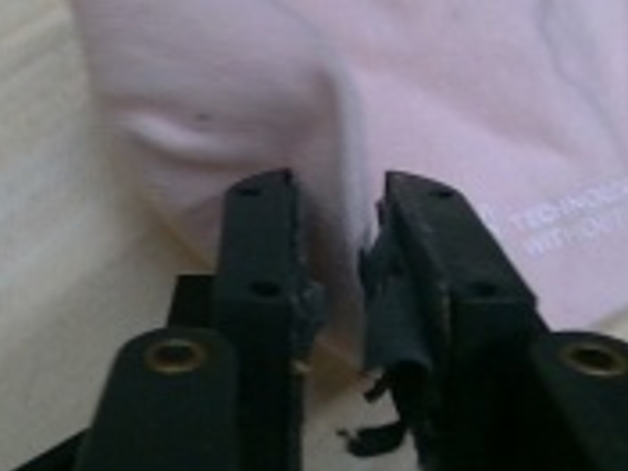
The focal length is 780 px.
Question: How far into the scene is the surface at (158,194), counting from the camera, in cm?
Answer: Approximately 10.4 centimeters.

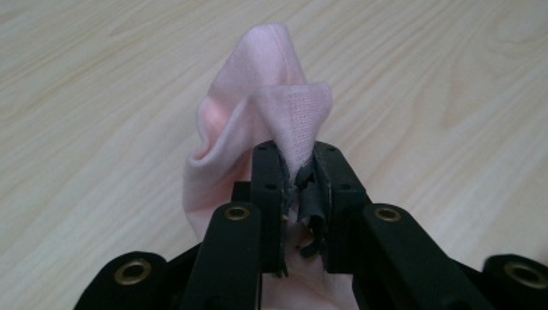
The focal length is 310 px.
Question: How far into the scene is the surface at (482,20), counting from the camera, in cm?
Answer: Approximately 22.5 centimeters.

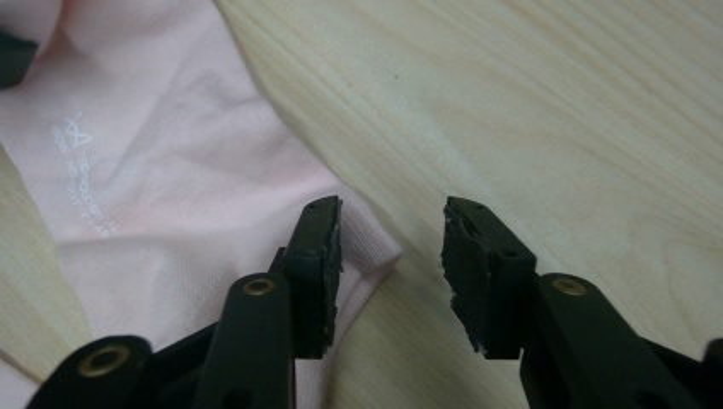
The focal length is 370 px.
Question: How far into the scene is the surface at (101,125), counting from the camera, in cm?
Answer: Approximately 12.5 centimeters.

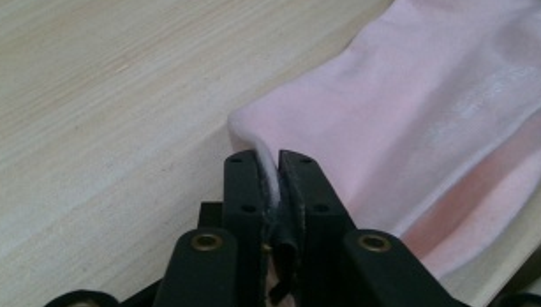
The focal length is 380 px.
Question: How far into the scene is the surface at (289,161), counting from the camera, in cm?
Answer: Approximately 9.9 centimeters.

